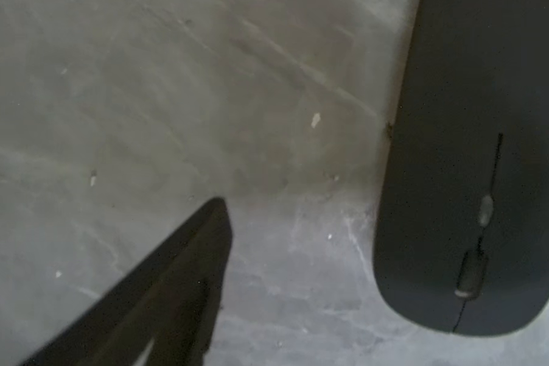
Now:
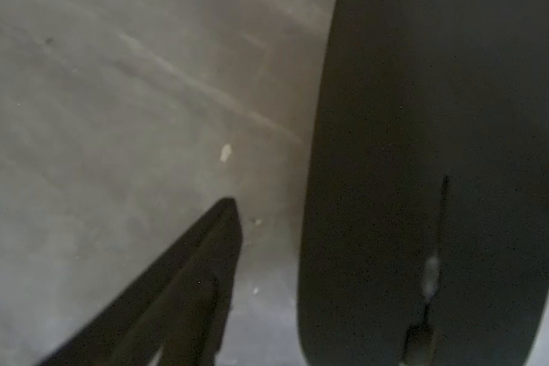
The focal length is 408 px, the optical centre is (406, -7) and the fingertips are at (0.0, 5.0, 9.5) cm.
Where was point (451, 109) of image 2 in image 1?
[497, 94]
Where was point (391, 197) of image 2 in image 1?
[446, 161]
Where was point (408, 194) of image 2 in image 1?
[460, 159]
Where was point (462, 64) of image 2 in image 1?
[507, 59]
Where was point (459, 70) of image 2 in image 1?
[505, 63]
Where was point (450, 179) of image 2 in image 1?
[501, 146]
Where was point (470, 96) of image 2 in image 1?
[512, 84]
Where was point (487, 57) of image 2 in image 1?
[526, 55]
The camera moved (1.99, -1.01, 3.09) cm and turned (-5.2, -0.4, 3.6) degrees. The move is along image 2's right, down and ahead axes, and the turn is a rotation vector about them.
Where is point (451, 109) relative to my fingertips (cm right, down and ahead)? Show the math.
Match in image 1: (497, 94)
Lens distortion: small
Without the rotation = (497, 94) rotated by (5.2, 0.4, -3.6) degrees = (503, 50)
Disparity in y = 50 − 109 = -59 px
Pixels from centre = 50 − (-7) = 57 px
Depth = (focal length × move down − pixels from centre × move ahead) ÷ disparity = (408 × (-1.01) − 57 × 3.09) ÷ (-59) = (-412.08 − 176.13) ÷ (-59) = -588.21 ÷ (-59) = 10.0 cm
Right of the camera = (x − centre x) × depth ÷ focal length = (451 − 406) × 10.0 ÷ 408 = 1.1 cm
Down from the camera = (y − centre y) × depth ÷ focal length = (109 − (-7)) × 10.0 ÷ 408 = 2.8 cm
From the fingertips = (right, down, depth) − fingertips = (1.1, 2.8, 10.0) − (0.0, 5.0, 9.5) = (1.1, -2.2, 0.5) cm
Between the fingers? no
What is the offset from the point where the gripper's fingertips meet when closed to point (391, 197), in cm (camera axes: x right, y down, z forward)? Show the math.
Match in image 1: (446, 161)
Lens distortion: small
Without the rotation = (446, 161) rotated by (5.2, 0.4, -3.6) degrees = (457, 116)
Disparity in y = 116 − 197 = -81 px
Pixels from centre = 116 − (-7) = 123 px
Depth = (focal length × move down − pixels from centre × move ahead) ÷ disparity = (408 × (-1.01) − 123 × 3.09) ÷ (-81) = (-412.08 − 380.07) ÷ (-81) = -792.15 ÷ (-81) = 9.8 cm
Right of the camera ≈ -0.4 cm
Down from the camera ≈ 4.6 cm
From the fingertips = (right, down, depth) − fingertips = (-0.4, 4.6, 9.8) − (0.0, 5.0, 9.5) = (-0.4, -0.4, 0.3) cm
Between the fingers? yes
